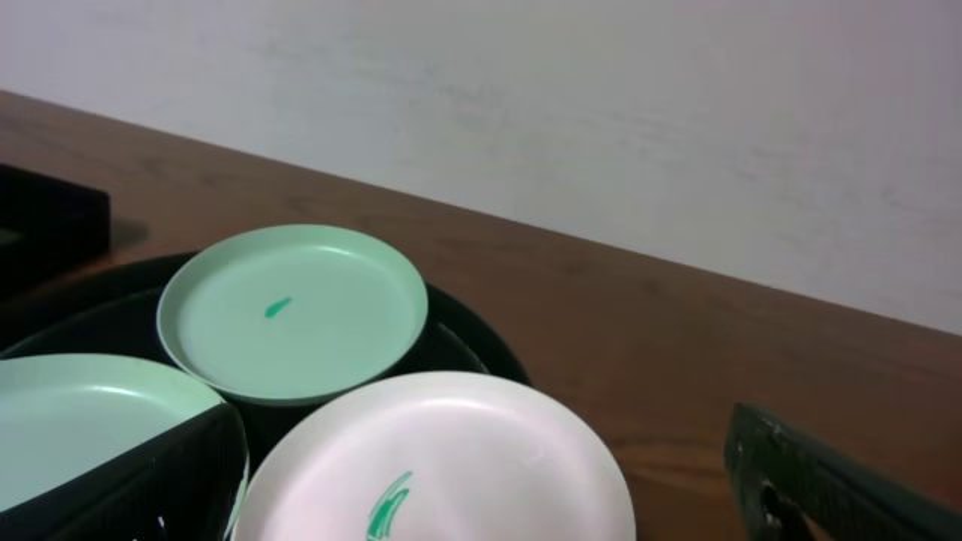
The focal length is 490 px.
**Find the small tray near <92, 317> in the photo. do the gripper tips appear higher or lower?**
Lower

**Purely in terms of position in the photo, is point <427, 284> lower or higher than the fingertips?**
Higher

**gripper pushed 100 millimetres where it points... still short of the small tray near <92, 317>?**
Yes

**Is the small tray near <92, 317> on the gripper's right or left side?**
left

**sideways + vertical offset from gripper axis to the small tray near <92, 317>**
269 millimetres to the left, 100 millimetres down

